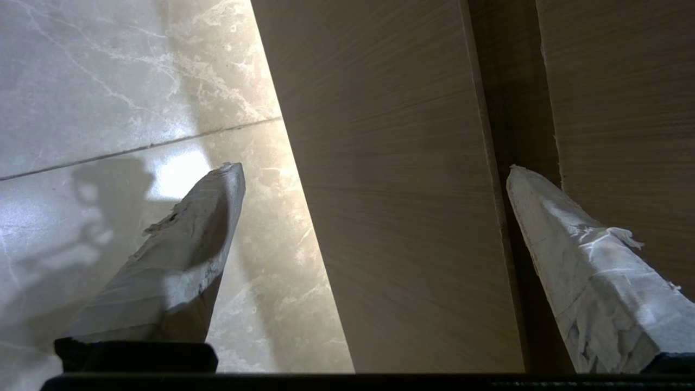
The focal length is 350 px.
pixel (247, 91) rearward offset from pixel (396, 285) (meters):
0.278
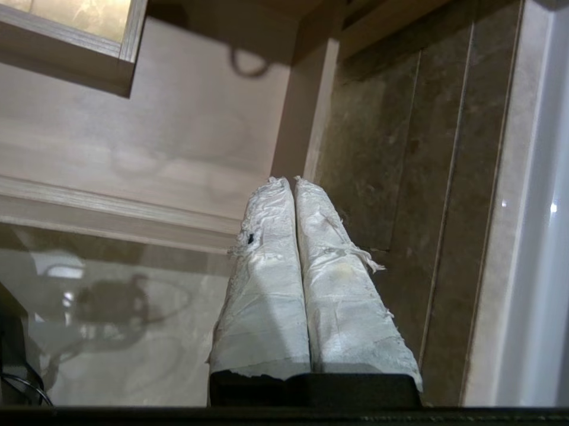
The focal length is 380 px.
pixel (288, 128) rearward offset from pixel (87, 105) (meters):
0.106
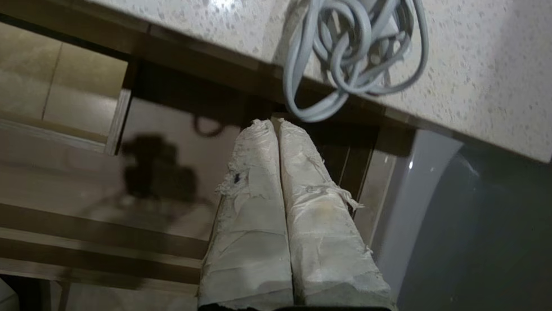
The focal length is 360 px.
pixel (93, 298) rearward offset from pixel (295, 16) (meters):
0.748
